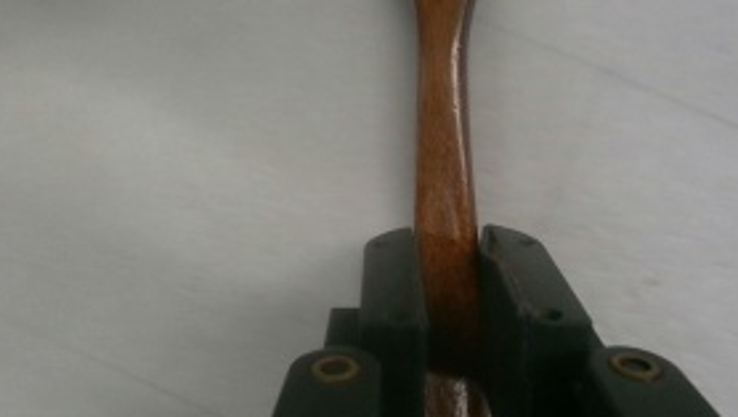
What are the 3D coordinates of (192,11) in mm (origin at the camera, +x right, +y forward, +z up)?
(-36, 122, 40)

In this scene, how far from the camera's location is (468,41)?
108 mm

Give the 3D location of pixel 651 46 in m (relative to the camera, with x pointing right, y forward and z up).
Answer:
(0.057, 0.115, 0.032)

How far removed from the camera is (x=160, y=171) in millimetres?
118

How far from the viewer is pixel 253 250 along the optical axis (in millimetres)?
115

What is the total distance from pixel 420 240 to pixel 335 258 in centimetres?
2.8

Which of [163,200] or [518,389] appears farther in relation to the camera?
[163,200]

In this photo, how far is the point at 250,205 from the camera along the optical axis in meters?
0.116

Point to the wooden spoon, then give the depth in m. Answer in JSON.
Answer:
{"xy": [442, 166], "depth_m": 0.091}

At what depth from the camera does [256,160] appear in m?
0.117

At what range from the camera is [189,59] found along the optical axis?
0.121 meters

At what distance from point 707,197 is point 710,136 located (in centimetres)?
1.2

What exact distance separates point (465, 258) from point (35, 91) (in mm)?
95

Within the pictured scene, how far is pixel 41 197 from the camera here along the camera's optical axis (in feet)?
0.392

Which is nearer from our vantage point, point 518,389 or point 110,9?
point 518,389

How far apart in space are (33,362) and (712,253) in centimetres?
13.6

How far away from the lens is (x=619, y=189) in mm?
112
